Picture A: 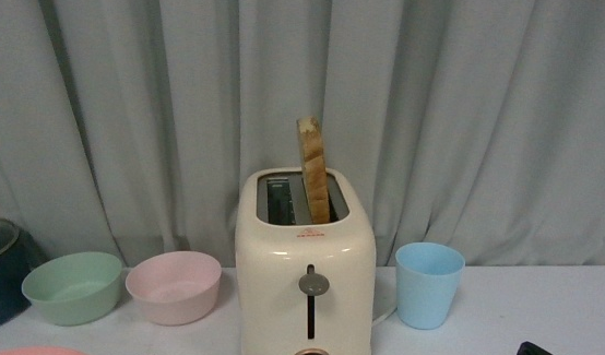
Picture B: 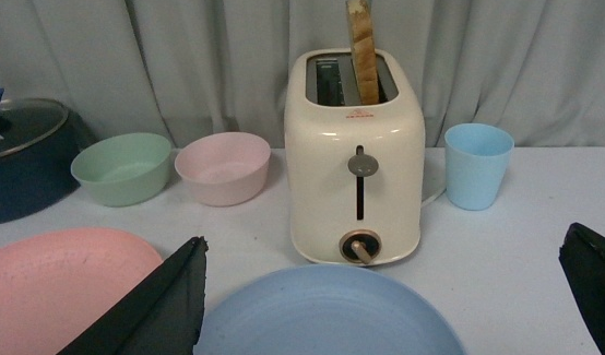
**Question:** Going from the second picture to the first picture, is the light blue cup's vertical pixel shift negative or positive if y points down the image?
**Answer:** Positive.

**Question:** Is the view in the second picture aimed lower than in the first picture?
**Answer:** Yes.

